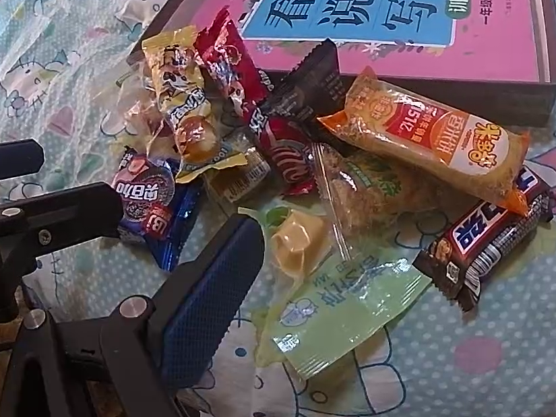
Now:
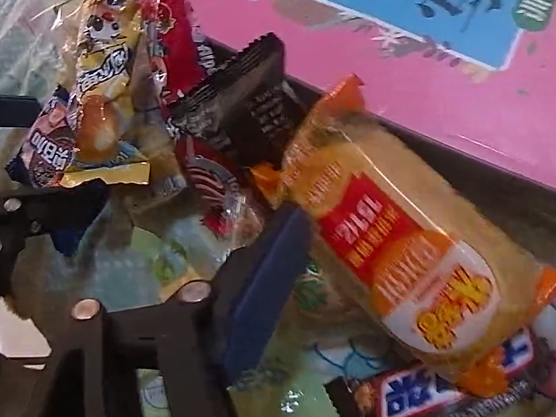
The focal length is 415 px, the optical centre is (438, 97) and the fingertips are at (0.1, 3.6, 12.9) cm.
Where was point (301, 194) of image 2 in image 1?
[368, 114]
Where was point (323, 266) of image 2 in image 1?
[391, 163]
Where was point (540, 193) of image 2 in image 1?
[505, 89]
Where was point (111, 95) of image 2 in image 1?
[203, 115]
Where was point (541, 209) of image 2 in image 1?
[505, 104]
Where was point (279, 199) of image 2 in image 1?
[352, 124]
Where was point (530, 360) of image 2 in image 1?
[539, 185]
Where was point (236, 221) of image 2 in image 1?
[323, 161]
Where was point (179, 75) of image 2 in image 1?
[252, 90]
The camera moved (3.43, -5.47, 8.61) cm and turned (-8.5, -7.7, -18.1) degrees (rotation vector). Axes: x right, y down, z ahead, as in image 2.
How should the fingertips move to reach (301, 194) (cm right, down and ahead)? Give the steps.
In image 1: (368, 114)
Lens distortion: small
Corrected for the turn = (368, 114) rotated by (8.5, 7.7, 18.1) degrees = (431, 40)
Disparity in y = 40 - 194 = -154 px
Pixels from centre = 40 - 97 = -57 px
Depth = (focal length · move down - pixels from centre · move ahead) / disparity = (415 · (-5.47) - (-57) · 8.61) / (-154) = (-2270.05 - (-490.77)) / (-154) = -1779.28 / (-154) = 11.6 cm
Right of the camera ≈ -4.1 cm
Down from the camera ≈ 2.9 cm
From the fingertips = (right, down, depth) - fingertips = (-4.1, 2.9, 11.6) - (0.1, 3.6, 12.9) = (-4.2, -0.7, -1.3) cm
Between the fingers? maybe
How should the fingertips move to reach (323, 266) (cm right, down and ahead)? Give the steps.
In image 1: (391, 163)
Lens distortion: too large to triangulate
Depth by eye ≈ 11.0 cm
Right of the camera ≈ -3.3 cm
Down from the camera ≈ 4.9 cm
From the fingertips = (right, down, depth) - fingertips = (-3.3, 4.9, 11.0) - (0.1, 3.6, 12.9) = (-3.4, 1.3, -1.9) cm
Between the fingers? maybe
